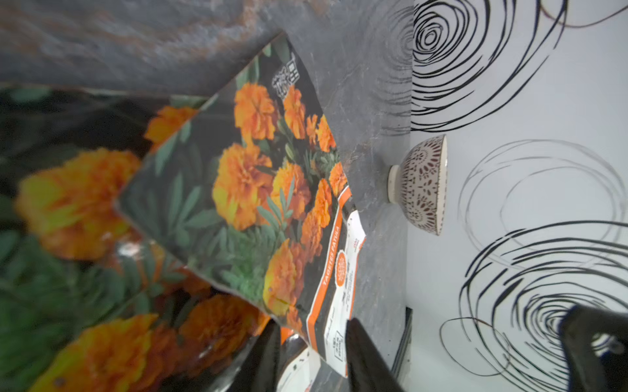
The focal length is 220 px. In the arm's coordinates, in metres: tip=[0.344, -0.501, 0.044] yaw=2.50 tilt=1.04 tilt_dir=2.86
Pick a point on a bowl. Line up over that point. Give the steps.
Bowl: pixel (422, 184)
Where the gripper would land: (274, 304)
Offset right in the image ≈ 0.184 m
Offset up in the image ≈ 0.040 m
Image right, in the arm's axes = (cos(yaw), sin(yaw)) = (cos(2.50), sin(2.50)) = (-0.801, 0.598)
Image up, in the arm's axes = (-sin(yaw), cos(yaw)) = (-0.598, -0.801)
Move = offset right × image right + offset up × image up = 0.184 × (-0.801, 0.598) + 0.040 × (-0.598, -0.801) = (-0.171, 0.078) m
Target = tip + move = (0.344, -0.501) + (-0.171, 0.078) = (0.173, -0.423) m
Distance to move = √((-0.171)² + 0.078²) = 0.188 m
Lined up already (within 0.02 m)? 0.188 ≥ 0.02, so no
